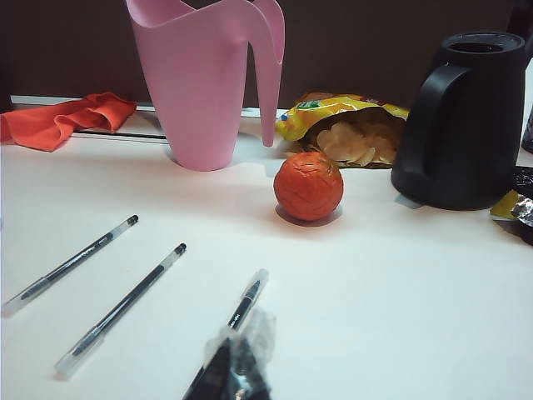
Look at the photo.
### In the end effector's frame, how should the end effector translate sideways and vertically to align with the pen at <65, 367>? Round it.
The sideways and vertical offset from the gripper's axis to the pen at <65, 367> is 13 cm to the left and 15 cm down.

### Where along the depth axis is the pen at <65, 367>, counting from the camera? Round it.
The camera sees the pen at <65, 367> at a depth of 26 cm.

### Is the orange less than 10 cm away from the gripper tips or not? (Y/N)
N

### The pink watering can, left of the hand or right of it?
With the gripper as reference, the pink watering can sits to the left.

